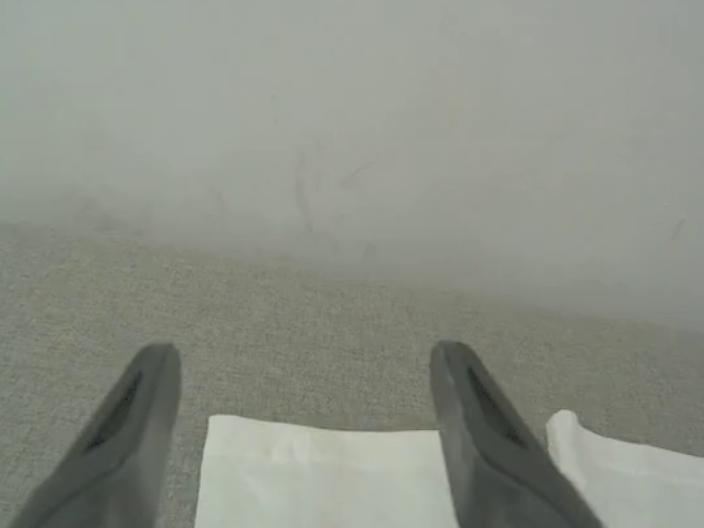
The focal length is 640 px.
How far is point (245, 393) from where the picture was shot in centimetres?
28.7

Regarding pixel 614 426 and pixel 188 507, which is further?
pixel 614 426

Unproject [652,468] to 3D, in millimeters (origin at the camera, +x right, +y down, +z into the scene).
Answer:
(127, 87, 273)

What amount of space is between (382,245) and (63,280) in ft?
0.76

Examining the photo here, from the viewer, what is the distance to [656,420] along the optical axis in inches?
11.91

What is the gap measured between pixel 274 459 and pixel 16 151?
342mm

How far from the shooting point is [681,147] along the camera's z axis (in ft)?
1.35

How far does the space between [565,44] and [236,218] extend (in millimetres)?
255

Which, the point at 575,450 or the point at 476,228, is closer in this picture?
the point at 575,450

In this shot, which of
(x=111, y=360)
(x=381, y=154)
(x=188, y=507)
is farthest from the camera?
(x=381, y=154)

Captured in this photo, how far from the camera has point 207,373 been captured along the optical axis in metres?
0.29

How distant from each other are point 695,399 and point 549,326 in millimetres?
78

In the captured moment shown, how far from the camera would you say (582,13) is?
0.37 metres

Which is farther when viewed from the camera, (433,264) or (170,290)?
(433,264)

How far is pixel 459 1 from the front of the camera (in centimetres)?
36.8

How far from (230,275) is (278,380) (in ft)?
0.28

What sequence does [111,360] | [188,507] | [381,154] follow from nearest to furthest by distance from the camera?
[188,507] → [111,360] → [381,154]

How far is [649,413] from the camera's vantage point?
30.5cm

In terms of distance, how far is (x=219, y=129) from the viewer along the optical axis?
1.434 feet

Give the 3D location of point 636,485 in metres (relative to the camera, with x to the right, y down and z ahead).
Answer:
(0.117, 0.092, 0.266)

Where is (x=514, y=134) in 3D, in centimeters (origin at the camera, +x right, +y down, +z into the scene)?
(10.4, -8.3, 41.8)

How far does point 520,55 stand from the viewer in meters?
0.39

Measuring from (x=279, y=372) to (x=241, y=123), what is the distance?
20.1 centimetres
